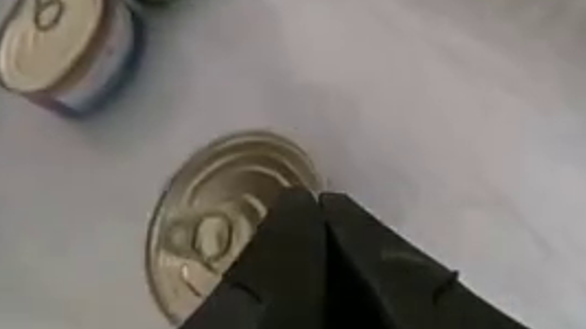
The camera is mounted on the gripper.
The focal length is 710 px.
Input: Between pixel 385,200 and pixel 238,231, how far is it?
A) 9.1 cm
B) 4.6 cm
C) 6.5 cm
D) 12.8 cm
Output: C
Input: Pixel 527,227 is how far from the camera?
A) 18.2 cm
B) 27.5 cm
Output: B
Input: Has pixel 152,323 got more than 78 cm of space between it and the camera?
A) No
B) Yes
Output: A
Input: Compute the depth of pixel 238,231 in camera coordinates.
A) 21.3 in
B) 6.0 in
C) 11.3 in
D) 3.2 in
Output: C
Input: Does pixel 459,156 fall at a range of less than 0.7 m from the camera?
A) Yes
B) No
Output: A
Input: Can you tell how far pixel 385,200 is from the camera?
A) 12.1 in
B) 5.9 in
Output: A
